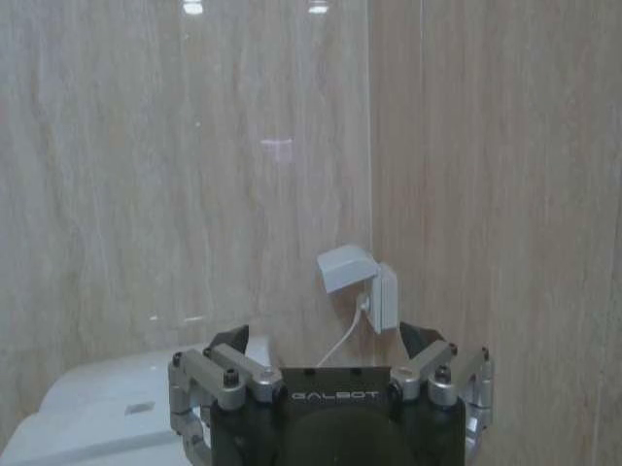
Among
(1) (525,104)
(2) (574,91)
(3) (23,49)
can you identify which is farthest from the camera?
(3) (23,49)

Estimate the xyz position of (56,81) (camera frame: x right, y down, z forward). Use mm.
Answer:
(-524, -243, 636)

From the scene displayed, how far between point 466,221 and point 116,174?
684mm

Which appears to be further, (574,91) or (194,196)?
(194,196)

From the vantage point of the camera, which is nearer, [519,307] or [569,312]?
[569,312]

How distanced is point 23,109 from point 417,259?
80.8 cm

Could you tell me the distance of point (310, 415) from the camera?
12.5 centimetres

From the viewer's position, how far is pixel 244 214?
2.372 ft

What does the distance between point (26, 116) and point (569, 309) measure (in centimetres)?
91.9

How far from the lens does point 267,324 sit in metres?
0.763

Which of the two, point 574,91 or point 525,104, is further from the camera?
point 525,104

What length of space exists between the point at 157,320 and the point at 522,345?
70.4 centimetres

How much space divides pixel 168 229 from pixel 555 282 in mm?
689

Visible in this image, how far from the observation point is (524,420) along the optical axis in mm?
332

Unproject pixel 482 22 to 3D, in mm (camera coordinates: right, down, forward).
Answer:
(198, -191, 363)

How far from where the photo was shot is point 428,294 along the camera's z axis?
1.703 feet

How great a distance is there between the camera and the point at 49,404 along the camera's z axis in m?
0.557

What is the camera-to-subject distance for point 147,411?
1.612 ft

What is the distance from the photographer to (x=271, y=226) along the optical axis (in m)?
0.736

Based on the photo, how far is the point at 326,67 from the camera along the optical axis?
2.332 ft

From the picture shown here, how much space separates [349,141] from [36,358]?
79.3 cm

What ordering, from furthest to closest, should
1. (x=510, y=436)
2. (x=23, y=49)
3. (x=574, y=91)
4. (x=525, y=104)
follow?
(x=23, y=49) > (x=510, y=436) > (x=525, y=104) > (x=574, y=91)

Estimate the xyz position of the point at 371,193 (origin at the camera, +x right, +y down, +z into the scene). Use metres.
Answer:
(0.141, -0.083, 0.757)
